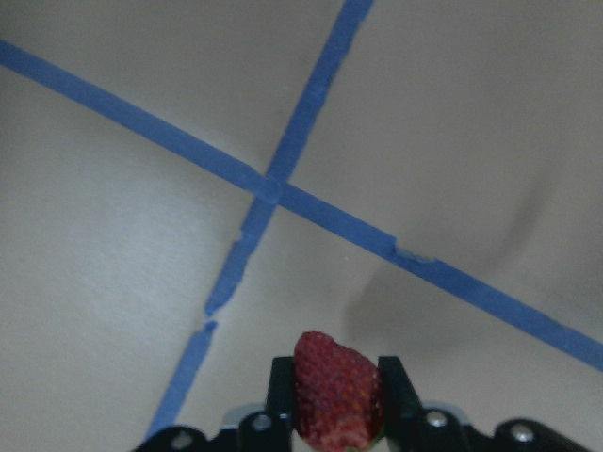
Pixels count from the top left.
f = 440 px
The distance from the camera to the point at 505,25 is 0.157m.
Between the point at 99,217 and the point at 473,147, the one more in the foreground is the point at 473,147.
The camera is separated from the point at 115,248 by 0.193m.
